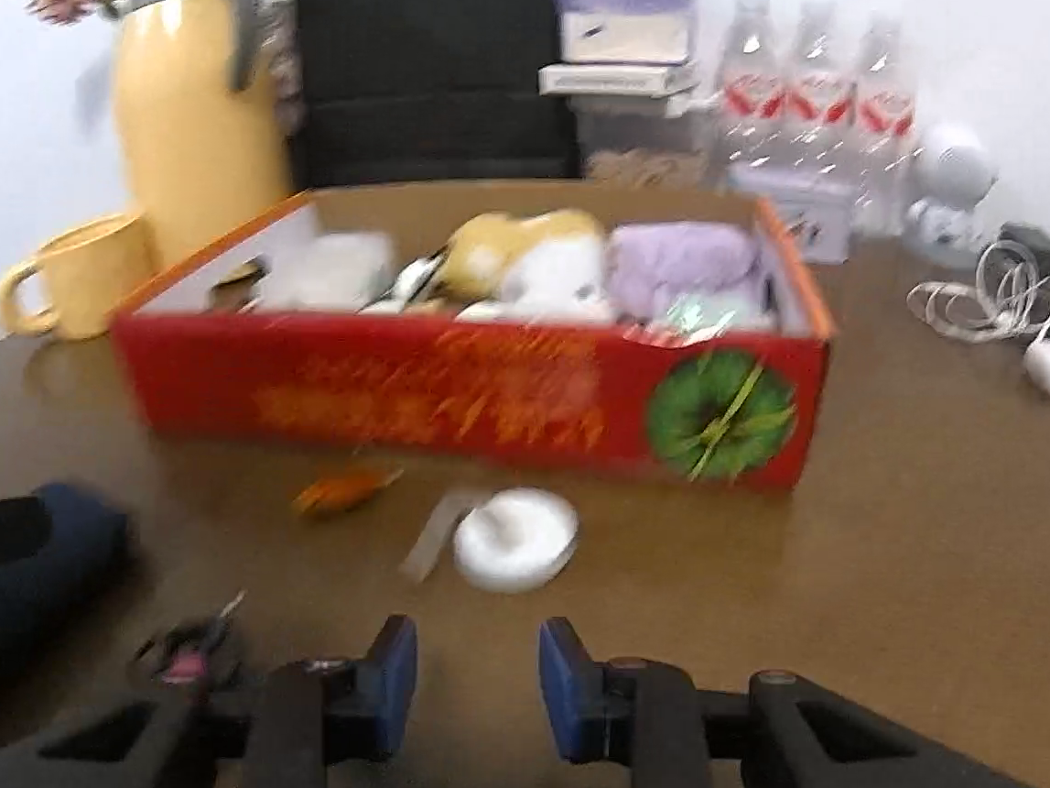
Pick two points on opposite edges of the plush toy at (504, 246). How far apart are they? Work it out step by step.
True span: about 9.2 cm
Endpoints: (441, 279), (574, 210)
Apparent span = sqrt((574 - 441)^2 + (279 - 210)^2) = 150 px
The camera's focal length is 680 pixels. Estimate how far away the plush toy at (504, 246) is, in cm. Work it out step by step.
Depth = focal length * true span / apparent span = 680 * 9.2 / 150 = 41.7 cm
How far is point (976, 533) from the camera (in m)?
0.230
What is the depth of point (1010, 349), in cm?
35.5
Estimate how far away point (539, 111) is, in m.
0.508
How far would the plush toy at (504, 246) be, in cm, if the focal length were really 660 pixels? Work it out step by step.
Depth = focal length * true span / apparent span = 660 * 9.2 / 150 = 40.5 cm
